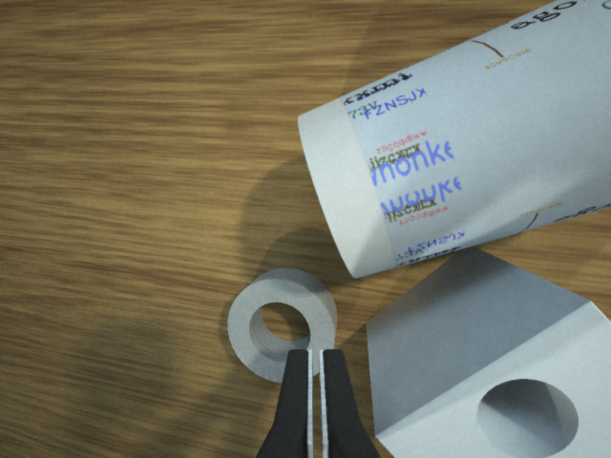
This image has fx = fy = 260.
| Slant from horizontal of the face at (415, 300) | 90 deg |
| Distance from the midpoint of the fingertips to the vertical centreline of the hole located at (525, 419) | 6 centimetres |
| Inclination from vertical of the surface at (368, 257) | 50 deg |
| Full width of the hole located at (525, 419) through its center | 2 centimetres |
